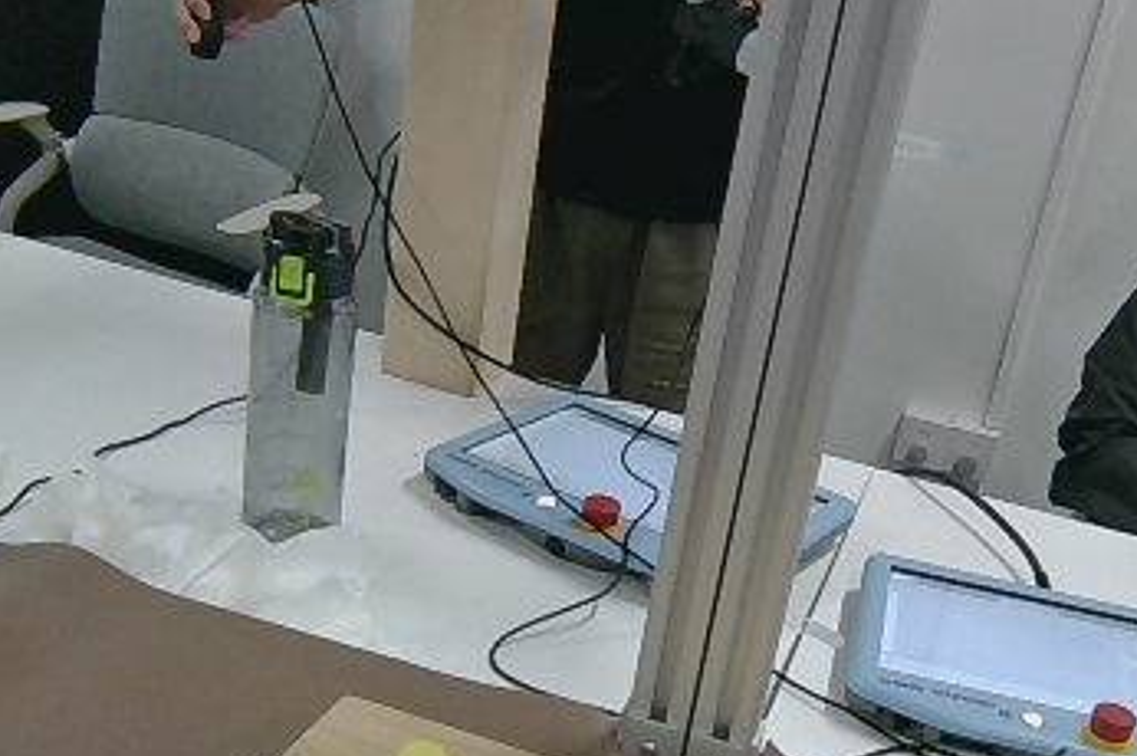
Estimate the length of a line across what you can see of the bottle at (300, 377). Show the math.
Actual size ≈ 6.5 cm
Edges: (251, 375), (349, 379)
Size in the image = √((349 - 251)² + (379 - 375)²) = 98 px
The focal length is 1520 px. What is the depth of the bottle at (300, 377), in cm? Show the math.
Depth = focal length × actual size / size in the image = 1520 × 6.5 / 98 = 100.8 cm
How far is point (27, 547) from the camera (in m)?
0.81
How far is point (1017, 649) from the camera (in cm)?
109.7
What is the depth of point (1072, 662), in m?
1.09
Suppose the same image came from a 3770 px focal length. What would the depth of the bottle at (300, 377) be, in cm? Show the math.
Depth = focal length × actual size / size in the image = 3770 × 6.5 / 98 = 250.1 cm
